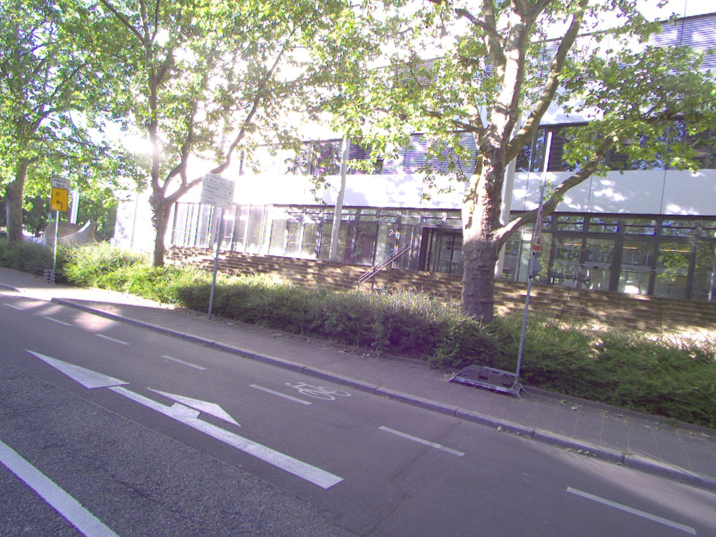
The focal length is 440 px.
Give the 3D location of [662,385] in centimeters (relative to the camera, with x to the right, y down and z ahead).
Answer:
(458, 171, 679)

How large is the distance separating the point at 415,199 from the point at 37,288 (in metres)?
16.5

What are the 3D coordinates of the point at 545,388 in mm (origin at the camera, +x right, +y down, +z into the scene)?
(3154, 1940, 7498)

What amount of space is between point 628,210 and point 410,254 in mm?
9515

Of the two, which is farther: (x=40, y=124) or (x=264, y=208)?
(x=264, y=208)

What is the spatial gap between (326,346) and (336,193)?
55.1 feet

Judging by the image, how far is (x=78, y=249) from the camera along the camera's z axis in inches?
692

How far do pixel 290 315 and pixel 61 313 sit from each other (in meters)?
5.32

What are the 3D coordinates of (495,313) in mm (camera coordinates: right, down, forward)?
(2720, 864, 8863)

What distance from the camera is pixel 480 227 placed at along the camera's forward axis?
8761 mm

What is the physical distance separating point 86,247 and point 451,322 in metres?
15.9

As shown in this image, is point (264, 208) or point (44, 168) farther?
point (264, 208)

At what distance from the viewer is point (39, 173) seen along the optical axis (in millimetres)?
20460

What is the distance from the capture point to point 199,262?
2221 centimetres

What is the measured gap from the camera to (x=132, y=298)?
13097 millimetres

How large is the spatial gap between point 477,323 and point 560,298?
777 centimetres

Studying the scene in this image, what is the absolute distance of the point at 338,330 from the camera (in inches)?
359

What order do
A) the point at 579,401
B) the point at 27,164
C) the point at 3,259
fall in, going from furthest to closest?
the point at 27,164 > the point at 3,259 > the point at 579,401

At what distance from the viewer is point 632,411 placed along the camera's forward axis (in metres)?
6.80

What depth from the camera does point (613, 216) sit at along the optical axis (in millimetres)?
18714

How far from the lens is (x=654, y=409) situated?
6.75m

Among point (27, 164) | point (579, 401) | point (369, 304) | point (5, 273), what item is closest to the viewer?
point (579, 401)

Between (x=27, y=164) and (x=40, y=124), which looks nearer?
(x=40, y=124)
